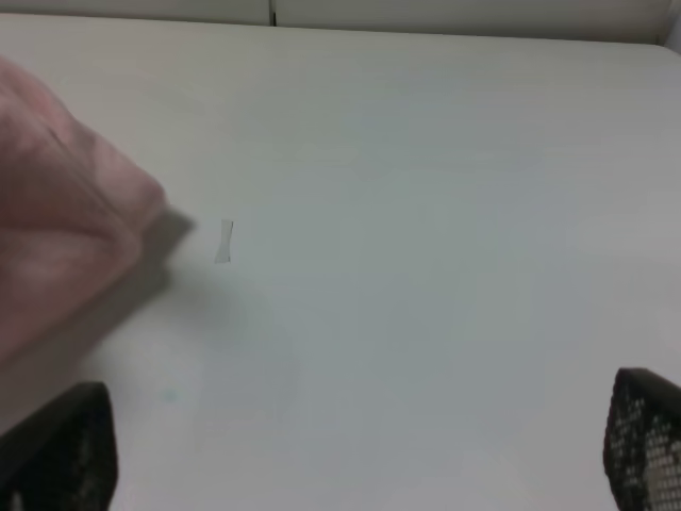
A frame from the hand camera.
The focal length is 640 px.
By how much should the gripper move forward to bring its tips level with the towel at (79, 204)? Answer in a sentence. The gripper's remaining advance to be level with the towel is 0.182 m.
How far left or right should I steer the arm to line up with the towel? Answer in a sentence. Seen from the wrist camera, the towel is offset from the fingertips by 0.121 m left.
